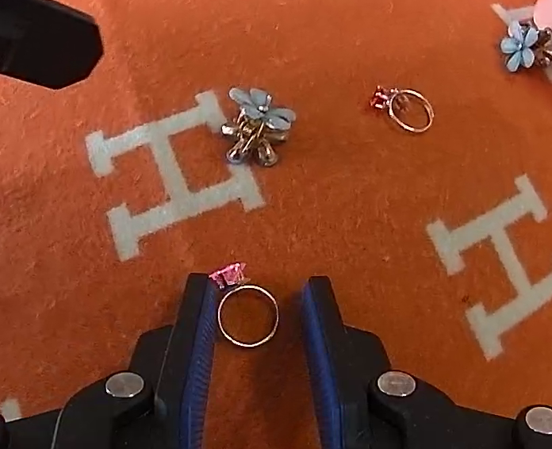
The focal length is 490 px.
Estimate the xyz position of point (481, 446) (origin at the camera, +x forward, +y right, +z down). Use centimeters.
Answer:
(7.1, 3.5, 3.8)

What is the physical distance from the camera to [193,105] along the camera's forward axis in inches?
6.11

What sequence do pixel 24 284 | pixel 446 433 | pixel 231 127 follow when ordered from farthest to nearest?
pixel 231 127 > pixel 24 284 > pixel 446 433

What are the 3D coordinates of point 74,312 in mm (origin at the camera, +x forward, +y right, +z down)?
(128, -56, 26)

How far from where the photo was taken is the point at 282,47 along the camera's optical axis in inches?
6.56

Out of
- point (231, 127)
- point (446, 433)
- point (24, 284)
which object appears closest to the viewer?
point (446, 433)

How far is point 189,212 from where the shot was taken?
0.14 m

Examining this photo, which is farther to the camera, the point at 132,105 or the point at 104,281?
the point at 132,105

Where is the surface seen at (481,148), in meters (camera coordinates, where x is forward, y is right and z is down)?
(0.156, 0.071, -0.025)

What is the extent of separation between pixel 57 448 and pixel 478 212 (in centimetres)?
13.4

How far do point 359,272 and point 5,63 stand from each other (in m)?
0.11

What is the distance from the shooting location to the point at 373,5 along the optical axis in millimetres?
178

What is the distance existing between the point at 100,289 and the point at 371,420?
86 mm

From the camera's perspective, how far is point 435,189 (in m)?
0.15

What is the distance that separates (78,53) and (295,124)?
0.08m

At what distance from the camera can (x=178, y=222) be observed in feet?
0.46

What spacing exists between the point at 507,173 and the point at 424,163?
3.1 centimetres

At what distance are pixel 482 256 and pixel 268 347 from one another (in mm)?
70

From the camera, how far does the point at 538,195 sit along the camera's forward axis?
0.15m

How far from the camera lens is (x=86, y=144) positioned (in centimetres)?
14.7

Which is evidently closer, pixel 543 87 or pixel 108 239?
pixel 108 239

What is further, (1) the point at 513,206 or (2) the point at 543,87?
(2) the point at 543,87

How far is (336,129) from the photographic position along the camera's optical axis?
0.15 meters
